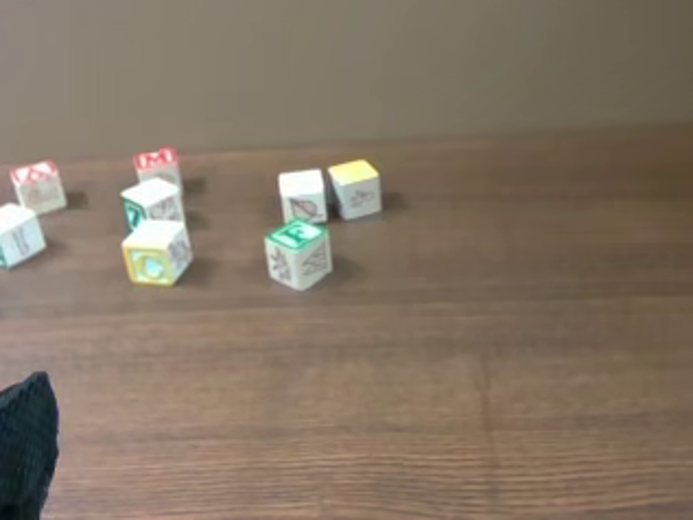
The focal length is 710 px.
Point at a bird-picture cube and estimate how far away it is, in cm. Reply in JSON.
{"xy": [300, 241], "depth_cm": 43.5}
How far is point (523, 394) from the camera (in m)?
0.350
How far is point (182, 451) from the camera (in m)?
0.327
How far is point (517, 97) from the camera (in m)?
0.627
